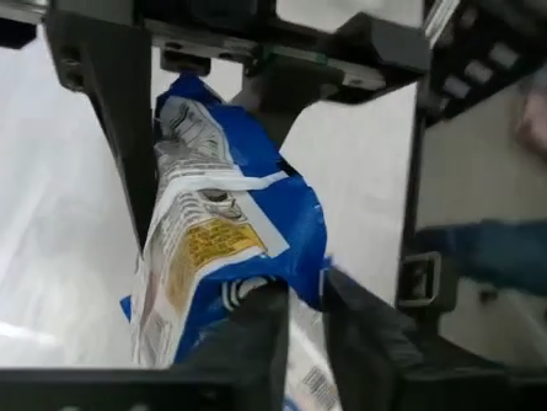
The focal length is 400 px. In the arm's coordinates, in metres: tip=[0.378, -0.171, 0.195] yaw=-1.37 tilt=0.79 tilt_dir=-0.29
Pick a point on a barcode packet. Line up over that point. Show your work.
Barcode packet: pixel (236, 233)
Spot straight below the gripper: (308, 294)
Error right in the picture ~ -0.022 m
Error up in the picture ~ 0.015 m
Picture right, in the arm's axes = (cos(yaw), sin(yaw)) = (cos(-1.37), sin(-1.37)) = (0.199, -0.980)
Picture up, in the arm's axes = (-sin(yaw), cos(yaw)) = (0.980, 0.199)
Move = error right * picture right + error up * picture up = -0.022 * (0.199, -0.980) + 0.015 * (0.980, 0.199) = (0.010, 0.025) m
Target = tip + move = (0.378, -0.171) + (0.010, 0.025) = (0.388, -0.146) m
Distance to move = sqrt(0.010**2 + 0.025**2) = 0.027 m
Lined up to begin with (within 0.02 m)? 0.027 >= 0.02, so no
